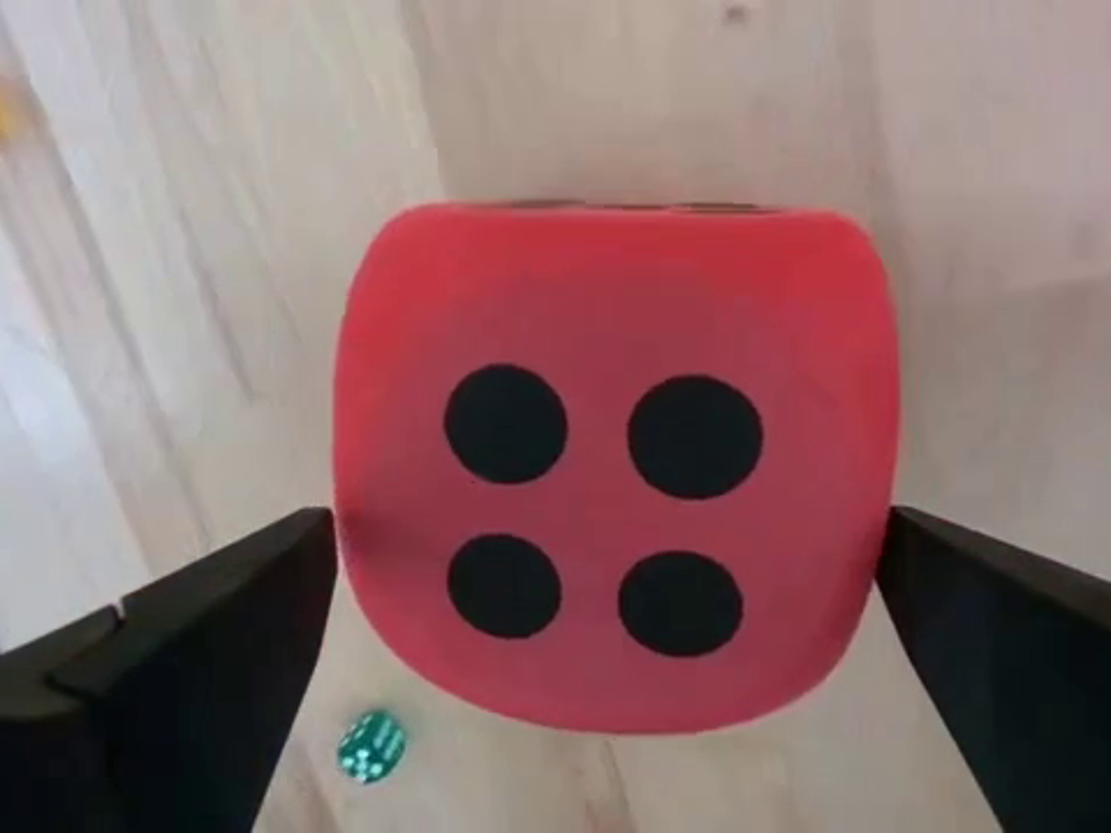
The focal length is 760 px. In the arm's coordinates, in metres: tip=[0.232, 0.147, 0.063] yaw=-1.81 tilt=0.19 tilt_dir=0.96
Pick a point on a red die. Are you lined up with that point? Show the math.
Red die: pixel (612, 561)
Going straight down, the gripper lands at: (617, 540)
Error right in the picture ≈ 0.000 m
Error up in the picture ≈ 0.001 m
Picture right, in the arm's axes = (cos(yaw), sin(yaw)) = (cos(-1.81), sin(-1.81)) = (-0.237, -0.972)
Picture up, in the arm's axes = (-sin(yaw), cos(yaw)) = (0.972, -0.237)
Move = error right · picture right + error up · picture up = 0.000 · (-0.237, -0.972) + 0.001 · (0.972, -0.237) = (0.001, 0.000) m
Goal = tip + move = (0.232, 0.147) + (0.001, 0.000) = (0.233, 0.147) m
Distance to move = √(0.001² + 0.000²) = 0.001 m
Lined up (within 0.02 m)? 0.001 < 0.02, so yes
